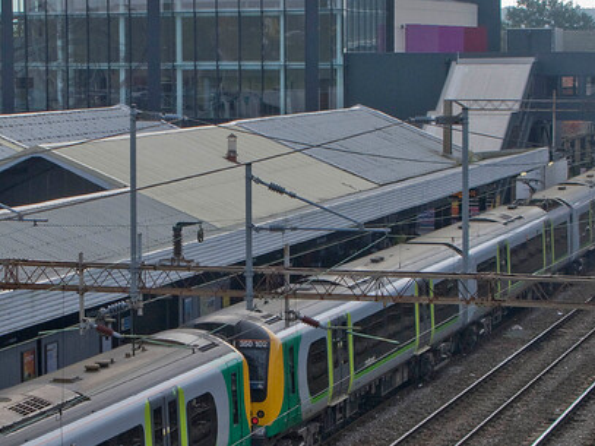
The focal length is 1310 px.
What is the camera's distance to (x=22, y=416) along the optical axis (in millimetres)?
16478

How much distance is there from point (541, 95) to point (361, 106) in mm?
10804

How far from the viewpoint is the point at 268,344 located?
22.4 metres

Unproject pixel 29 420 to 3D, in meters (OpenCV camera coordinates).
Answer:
(-3.39, 2.50, 16.40)

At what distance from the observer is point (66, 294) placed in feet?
86.3

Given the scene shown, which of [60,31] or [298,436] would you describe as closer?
[298,436]

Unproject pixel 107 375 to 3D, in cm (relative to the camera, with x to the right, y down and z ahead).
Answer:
(-279, 223, 1906)

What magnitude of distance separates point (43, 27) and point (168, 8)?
6885mm

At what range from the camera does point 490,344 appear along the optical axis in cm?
3619

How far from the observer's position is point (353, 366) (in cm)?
2620

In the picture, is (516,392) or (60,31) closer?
(516,392)

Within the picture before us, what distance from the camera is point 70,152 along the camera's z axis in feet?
124

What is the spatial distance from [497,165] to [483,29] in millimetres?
29378

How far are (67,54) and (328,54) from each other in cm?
1315

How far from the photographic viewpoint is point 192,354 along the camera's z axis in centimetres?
2065

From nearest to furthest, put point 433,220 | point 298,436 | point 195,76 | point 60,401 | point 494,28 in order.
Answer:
point 60,401, point 298,436, point 433,220, point 195,76, point 494,28

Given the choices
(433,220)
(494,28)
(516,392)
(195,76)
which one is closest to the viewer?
(516,392)

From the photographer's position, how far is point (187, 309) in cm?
3191

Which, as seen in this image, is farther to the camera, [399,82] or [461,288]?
[399,82]

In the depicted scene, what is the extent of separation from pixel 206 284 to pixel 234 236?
7.81 ft

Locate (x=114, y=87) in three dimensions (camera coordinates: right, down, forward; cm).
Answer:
(-897, -668, 6404)

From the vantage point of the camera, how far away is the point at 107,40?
211 ft

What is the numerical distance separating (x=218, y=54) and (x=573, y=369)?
3322 centimetres
